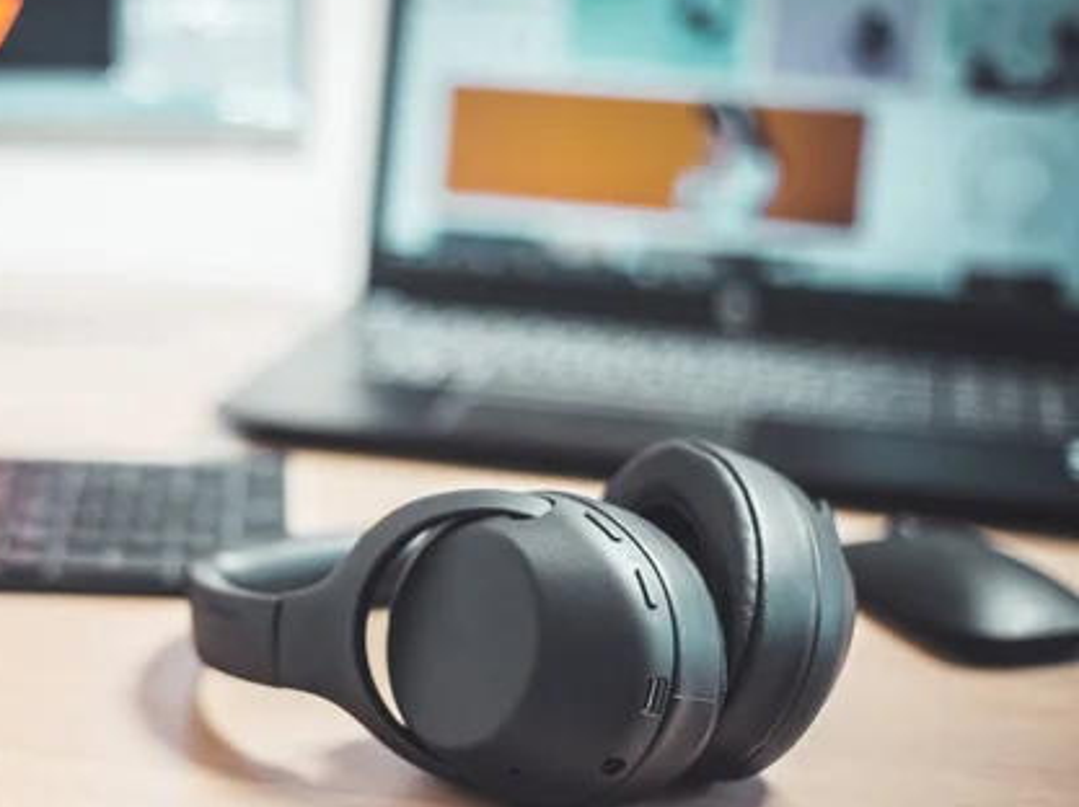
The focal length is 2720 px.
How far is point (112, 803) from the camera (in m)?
0.666
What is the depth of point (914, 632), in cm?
78.4
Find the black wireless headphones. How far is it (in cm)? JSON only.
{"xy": [562, 627], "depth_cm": 64.5}
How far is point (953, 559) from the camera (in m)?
0.797
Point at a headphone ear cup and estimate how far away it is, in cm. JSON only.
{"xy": [751, 591], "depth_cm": 66.8}
